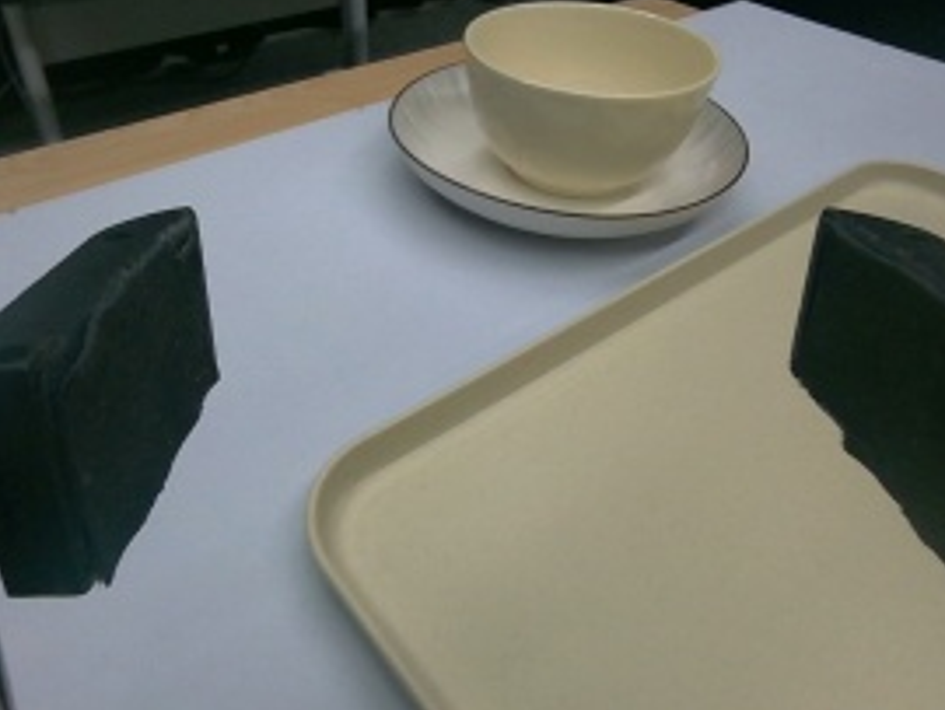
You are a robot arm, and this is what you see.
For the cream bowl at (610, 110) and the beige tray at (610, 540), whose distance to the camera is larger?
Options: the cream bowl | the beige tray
the cream bowl
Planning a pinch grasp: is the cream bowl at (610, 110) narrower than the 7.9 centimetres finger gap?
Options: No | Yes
No
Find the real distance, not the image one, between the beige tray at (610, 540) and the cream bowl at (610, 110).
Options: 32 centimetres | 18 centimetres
18 centimetres
